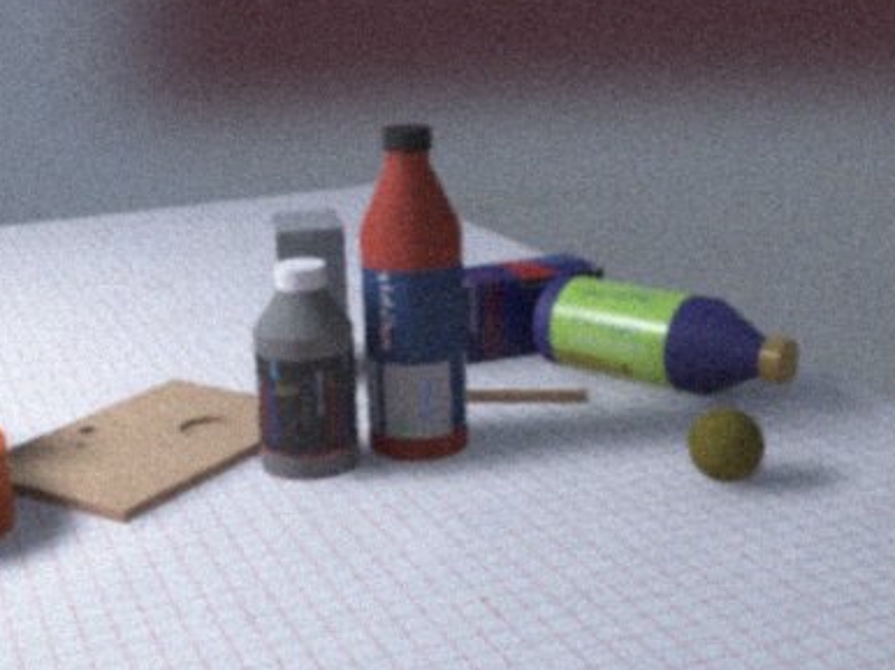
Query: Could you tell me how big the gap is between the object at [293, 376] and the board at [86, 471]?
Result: approximately 0.007 m
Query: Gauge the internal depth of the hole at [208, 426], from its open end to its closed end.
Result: approximately 0.005 m
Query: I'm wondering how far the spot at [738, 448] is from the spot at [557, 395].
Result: approximately 0.184 m
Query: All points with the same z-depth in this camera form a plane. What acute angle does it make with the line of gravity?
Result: approximately 16 degrees
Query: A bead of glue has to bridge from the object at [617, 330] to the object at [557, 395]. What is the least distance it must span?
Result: approximately 0.029 m
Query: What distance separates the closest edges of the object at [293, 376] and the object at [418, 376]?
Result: approximately 0.010 m
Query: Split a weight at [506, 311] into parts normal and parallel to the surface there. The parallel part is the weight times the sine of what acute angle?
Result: approximately 90 degrees
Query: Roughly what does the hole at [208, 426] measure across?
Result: approximately 0.039 m
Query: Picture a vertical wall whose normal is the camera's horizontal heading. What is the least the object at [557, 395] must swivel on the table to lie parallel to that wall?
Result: approximately 3 degrees
